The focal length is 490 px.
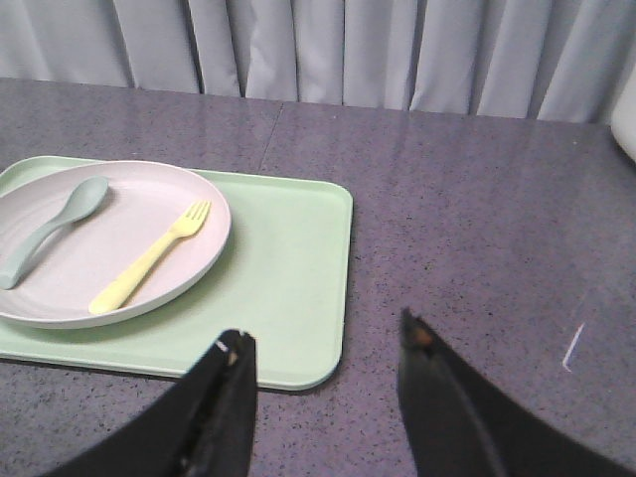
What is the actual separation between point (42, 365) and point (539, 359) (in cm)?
36.7

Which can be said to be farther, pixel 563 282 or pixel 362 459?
pixel 563 282

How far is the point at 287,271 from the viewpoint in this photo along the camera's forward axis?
43.9cm

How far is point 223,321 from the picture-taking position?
1.279ft

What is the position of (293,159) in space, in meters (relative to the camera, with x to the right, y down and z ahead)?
(-0.026, -0.083, 0.606)

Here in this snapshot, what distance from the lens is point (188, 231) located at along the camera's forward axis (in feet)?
1.557

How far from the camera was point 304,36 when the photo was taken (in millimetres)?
692

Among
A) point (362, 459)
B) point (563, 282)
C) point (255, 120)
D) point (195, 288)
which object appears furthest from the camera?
point (255, 120)

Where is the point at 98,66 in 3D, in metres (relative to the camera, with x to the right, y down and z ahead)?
(-0.326, -0.242, 0.745)

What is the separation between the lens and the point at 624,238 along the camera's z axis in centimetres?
50.1

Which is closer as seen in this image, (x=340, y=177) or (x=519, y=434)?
(x=519, y=434)

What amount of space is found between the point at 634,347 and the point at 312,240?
28.0cm

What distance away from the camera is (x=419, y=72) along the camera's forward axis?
0.696 m

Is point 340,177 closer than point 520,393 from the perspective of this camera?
No

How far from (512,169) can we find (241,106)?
383 millimetres

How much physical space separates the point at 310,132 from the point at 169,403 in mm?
607

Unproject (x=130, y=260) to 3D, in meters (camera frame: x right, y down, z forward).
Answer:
(-0.166, 0.031, 0.442)

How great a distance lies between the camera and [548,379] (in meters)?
0.362

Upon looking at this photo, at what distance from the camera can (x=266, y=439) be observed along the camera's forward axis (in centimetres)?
31.6

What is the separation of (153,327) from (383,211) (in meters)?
0.262

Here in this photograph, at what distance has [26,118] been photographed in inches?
26.03

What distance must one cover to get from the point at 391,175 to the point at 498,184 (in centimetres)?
12.5

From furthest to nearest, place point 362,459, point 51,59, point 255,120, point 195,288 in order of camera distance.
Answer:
point 51,59 > point 255,120 > point 195,288 > point 362,459
